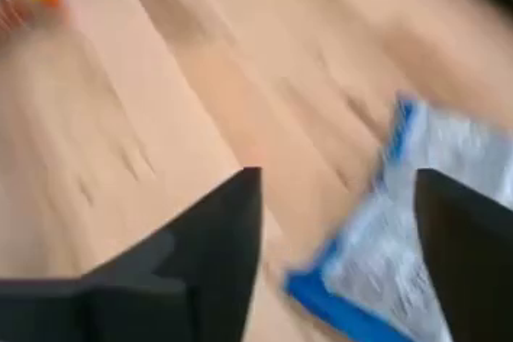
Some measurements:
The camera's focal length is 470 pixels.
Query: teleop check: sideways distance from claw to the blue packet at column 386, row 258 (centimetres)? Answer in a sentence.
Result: The horizontal offset in the image from the tool tip to the blue packet at column 386, row 258 is 2.7 centimetres to the right.
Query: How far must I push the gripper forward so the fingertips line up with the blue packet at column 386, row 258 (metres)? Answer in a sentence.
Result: Measured along the approach axis, the fingertips are short of the blue packet at column 386, row 258 by 0.066 metres.
